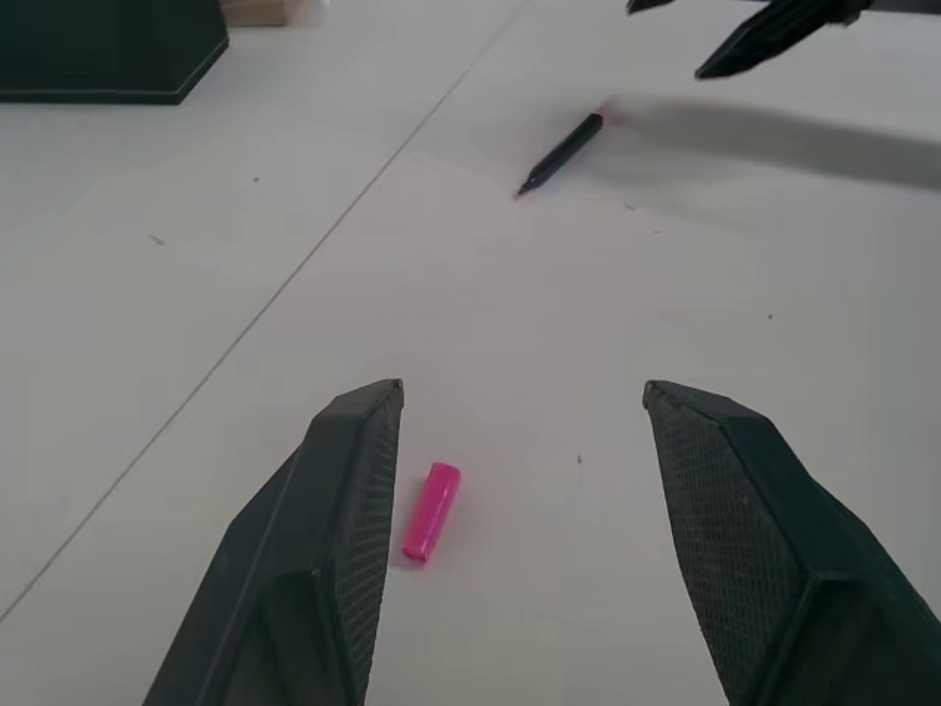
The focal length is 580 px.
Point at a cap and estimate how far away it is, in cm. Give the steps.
Pixel: (430, 512)
Opposite edges: (410, 560), (449, 464)
Span in pixels = √((449 − 410)² + (560 − 464)²) = 104 px
Real span ≈ 3.4 cm
Depth = focal length × real span ÷ span in pixels = 580 × 3.4 ÷ 104 = 19.0 cm
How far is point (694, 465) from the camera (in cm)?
8.2
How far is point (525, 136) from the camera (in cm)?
36.9
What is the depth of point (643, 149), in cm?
35.8
